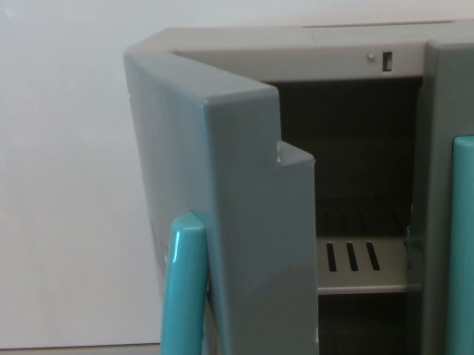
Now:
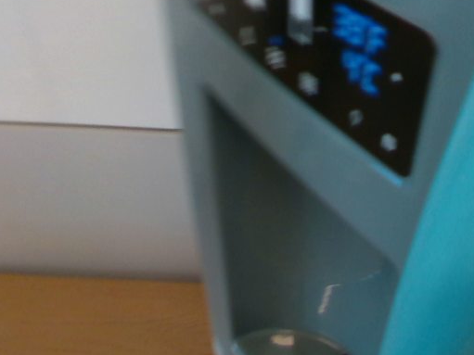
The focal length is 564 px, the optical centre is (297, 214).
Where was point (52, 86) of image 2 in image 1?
[62, 320]
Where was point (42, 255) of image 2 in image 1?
out of view
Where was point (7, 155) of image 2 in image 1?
out of view
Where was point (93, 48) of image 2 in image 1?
[93, 291]
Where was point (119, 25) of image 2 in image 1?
[111, 274]
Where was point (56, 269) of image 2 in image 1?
out of view
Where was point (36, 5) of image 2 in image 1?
[57, 267]
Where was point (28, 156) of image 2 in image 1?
out of view
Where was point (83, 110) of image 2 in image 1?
[82, 335]
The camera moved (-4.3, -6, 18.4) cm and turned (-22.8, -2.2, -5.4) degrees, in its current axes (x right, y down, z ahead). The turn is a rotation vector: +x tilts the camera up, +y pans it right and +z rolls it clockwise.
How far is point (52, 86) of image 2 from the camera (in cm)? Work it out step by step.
Same point in image 1: (62, 320)
Lens distortion: small
Corrected for the turn = (62, 320) rotated by (22.8, 2.2, 5.4) degrees = (86, 71)
Shift in x = 86 - 52 = 34 px
Pixels from centre = 86 - 297 = -211 px
Depth = (focal length × move right - pixels from centre × move ahead) / shift = (564 × (-4.3) - (-211) × 18.4) / 34 = (-2425.2 - (-3882.4)) / 34 = 1457.2 / 34 = 42.9 cm
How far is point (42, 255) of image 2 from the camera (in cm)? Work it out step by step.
Same point in image 1: out of view, so can't triangulate
Depth by eye ≈ 55.5 cm
